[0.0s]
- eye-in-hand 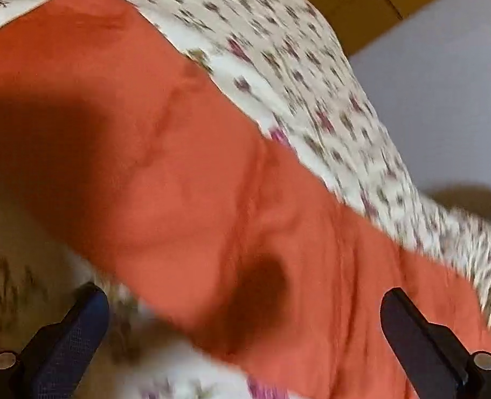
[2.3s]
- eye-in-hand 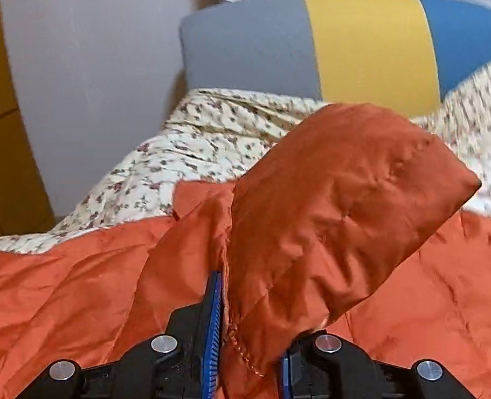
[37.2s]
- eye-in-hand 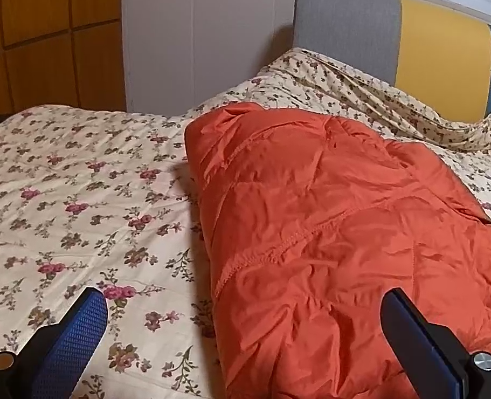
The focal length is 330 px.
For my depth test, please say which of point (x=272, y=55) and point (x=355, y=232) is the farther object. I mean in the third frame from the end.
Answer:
point (x=272, y=55)
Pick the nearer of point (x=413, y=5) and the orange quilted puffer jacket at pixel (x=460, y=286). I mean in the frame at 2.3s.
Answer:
orange quilted puffer jacket at pixel (x=460, y=286)
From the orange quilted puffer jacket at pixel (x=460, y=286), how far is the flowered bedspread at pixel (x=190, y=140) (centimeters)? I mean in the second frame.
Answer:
68.2
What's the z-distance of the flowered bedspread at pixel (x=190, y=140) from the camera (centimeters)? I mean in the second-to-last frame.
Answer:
78.6
